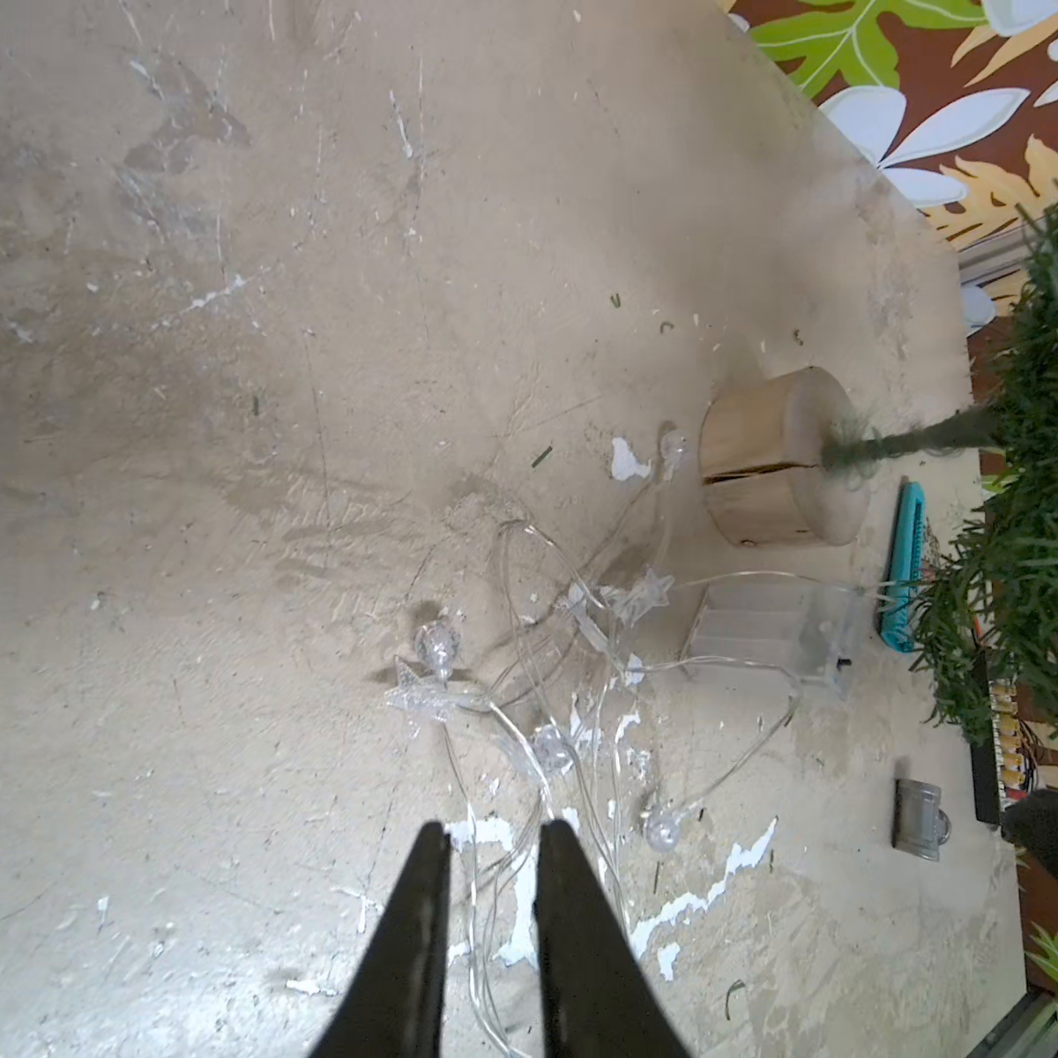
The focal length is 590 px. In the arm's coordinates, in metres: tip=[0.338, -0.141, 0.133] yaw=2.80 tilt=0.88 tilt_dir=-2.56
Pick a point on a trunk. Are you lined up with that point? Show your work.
Trunk: pixel (971, 428)
Where the gripper would land if lowered vertically: (274, 750)
Gap right in the image ≈ 0.275 m
Gap up in the image ≈ 0.123 m
Image right, in the arm's axes = (cos(yaw), sin(yaw)) = (cos(2.80), sin(2.80)) = (-0.942, 0.335)
Image up, in the arm's axes = (-sin(yaw), cos(yaw)) = (-0.335, -0.942)
Move = gap right × image right + gap up × image up = 0.275 × (-0.942, 0.335) + 0.123 × (-0.335, -0.942) = (-0.300, -0.024) m
Target = tip + move = (0.338, -0.141) + (-0.300, -0.024) = (0.038, -0.165) m
Distance to move = √((-0.300)² + (-0.024)²) = 0.301 m
Lined up (within 0.02 m)? 0.301 ≥ 0.02, so no
